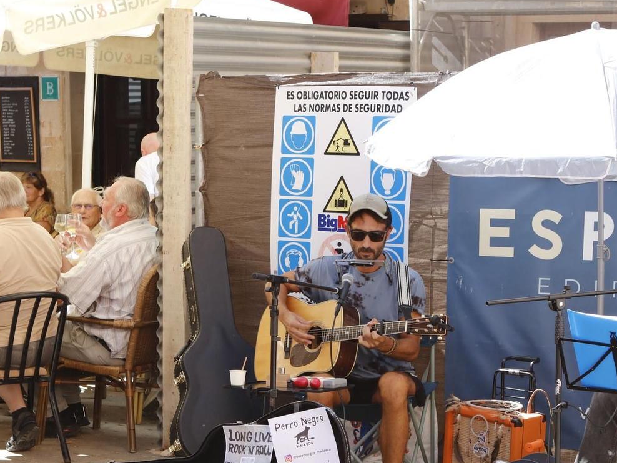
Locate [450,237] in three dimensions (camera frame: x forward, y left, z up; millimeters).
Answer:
(6833, -751, -33)

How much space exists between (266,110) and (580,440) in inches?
98.9

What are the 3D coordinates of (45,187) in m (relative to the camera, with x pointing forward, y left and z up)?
(10.00, 2.02, 0.34)

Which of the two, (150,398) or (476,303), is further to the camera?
(150,398)

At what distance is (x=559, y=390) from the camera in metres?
5.00

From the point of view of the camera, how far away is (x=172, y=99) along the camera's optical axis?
7271mm

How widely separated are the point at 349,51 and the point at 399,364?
3.18 meters

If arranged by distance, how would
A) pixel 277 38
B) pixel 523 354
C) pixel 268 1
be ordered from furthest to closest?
pixel 268 1, pixel 277 38, pixel 523 354

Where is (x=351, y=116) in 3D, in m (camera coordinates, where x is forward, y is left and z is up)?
(7.09, -0.23, 0.63)

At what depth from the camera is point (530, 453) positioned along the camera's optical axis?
6020mm

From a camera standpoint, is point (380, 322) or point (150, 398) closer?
point (380, 322)

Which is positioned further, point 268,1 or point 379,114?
point 268,1

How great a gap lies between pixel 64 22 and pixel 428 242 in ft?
8.93

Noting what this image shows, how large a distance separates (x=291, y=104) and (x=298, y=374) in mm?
1791

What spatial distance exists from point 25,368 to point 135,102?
7.31m

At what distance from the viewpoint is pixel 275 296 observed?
5562mm

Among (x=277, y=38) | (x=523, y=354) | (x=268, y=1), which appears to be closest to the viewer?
(x=523, y=354)

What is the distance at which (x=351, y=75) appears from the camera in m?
7.13

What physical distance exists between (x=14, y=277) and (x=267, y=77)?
1.79 m

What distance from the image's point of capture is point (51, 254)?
7.14 meters

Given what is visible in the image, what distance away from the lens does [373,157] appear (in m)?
5.46

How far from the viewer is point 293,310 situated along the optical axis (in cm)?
626

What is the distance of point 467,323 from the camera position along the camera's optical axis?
6.77m
